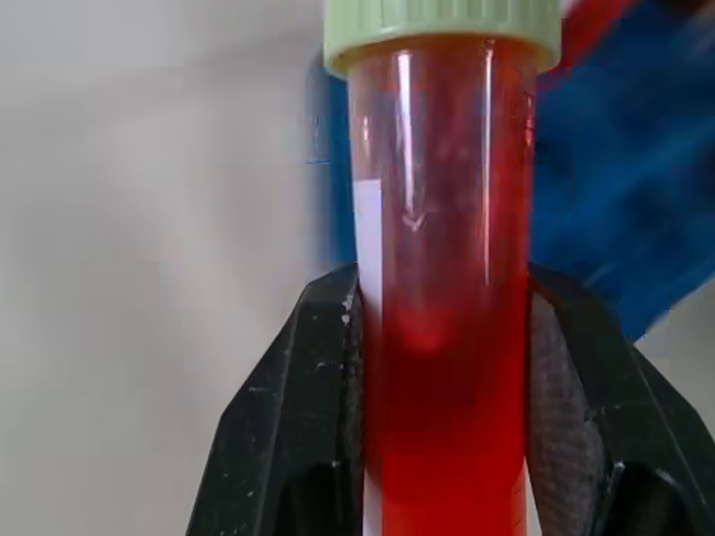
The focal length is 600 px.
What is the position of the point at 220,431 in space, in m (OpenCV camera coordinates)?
(-0.014, 0.017, 0.064)

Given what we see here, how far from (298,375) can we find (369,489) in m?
0.030

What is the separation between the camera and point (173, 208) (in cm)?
18.5

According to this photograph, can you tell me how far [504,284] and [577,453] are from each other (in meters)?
0.024

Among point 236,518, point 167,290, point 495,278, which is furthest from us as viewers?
point 167,290

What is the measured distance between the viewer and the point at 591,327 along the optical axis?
7.3cm

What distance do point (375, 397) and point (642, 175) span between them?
5.21 inches

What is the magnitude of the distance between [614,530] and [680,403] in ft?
0.050

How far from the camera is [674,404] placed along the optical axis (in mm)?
63

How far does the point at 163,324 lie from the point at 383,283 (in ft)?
0.344

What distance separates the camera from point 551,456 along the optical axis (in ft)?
0.243

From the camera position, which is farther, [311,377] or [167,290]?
[167,290]

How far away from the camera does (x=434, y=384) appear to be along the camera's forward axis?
82 millimetres

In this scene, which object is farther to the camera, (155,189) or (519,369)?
(155,189)

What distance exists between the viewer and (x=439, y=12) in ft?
0.237

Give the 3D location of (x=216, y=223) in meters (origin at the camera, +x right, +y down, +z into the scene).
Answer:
(-0.043, -0.014, 0.186)

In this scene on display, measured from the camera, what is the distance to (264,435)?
0.208 feet

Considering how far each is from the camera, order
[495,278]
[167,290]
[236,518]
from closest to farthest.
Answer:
[236,518] < [495,278] < [167,290]

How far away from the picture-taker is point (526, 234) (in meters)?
0.084

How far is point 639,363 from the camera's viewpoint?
0.220 feet

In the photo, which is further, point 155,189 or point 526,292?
point 155,189

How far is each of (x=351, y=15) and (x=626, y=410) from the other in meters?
0.058

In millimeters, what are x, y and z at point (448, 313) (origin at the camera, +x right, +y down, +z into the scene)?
(12, 6, 80)
